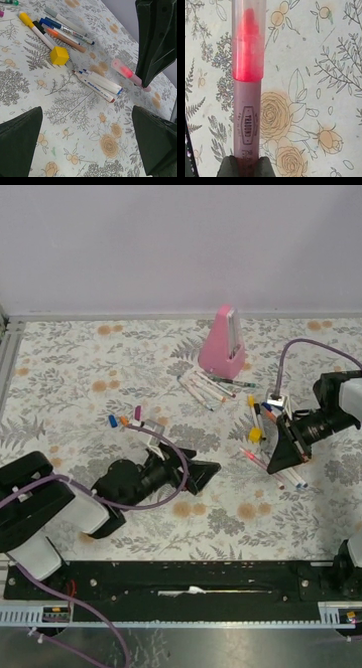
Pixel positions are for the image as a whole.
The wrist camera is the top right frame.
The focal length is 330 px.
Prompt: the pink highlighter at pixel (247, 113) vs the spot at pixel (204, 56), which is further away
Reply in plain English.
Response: Of the two, the pink highlighter at pixel (247, 113) and the spot at pixel (204, 56), the farther is the spot at pixel (204, 56).

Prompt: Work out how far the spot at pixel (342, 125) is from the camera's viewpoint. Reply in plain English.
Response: The spot at pixel (342, 125) appears at a camera distance of 228 millimetres.

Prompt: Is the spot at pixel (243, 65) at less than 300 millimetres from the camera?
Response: Yes.

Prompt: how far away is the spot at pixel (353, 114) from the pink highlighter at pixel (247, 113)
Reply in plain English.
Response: Between the pink highlighter at pixel (247, 113) and the spot at pixel (353, 114), the distance is 116 millimetres.

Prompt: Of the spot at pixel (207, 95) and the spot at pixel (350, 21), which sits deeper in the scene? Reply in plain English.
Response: Depth comparison of the spot at pixel (207, 95) and the spot at pixel (350, 21): the farther is the spot at pixel (207, 95).

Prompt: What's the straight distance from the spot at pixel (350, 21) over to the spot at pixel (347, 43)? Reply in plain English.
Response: The distance from the spot at pixel (350, 21) to the spot at pixel (347, 43) is 14 millimetres.

